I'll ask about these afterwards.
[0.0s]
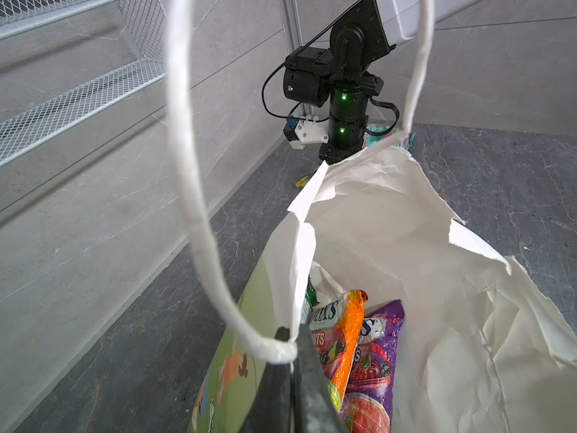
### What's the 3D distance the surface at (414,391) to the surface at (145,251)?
489 millimetres

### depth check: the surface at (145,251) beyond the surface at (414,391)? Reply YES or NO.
YES

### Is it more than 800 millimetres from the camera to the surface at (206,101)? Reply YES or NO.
NO

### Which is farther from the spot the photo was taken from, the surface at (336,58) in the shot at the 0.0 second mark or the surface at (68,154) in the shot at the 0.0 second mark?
The surface at (68,154) in the shot at the 0.0 second mark

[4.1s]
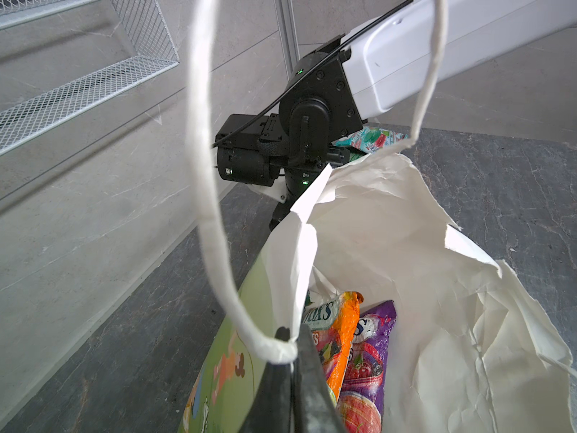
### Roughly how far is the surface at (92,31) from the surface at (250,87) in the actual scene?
344 millimetres

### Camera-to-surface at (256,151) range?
254 millimetres

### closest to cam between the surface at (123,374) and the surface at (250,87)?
The surface at (123,374)

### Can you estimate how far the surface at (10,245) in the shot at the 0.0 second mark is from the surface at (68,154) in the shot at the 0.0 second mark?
135 millimetres

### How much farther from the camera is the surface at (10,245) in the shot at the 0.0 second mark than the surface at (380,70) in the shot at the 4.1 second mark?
159 millimetres

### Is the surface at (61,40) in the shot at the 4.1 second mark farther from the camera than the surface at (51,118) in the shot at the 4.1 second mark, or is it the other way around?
The surface at (61,40) in the shot at the 4.1 second mark

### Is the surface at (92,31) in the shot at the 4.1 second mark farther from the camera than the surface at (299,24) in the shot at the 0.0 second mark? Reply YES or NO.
NO

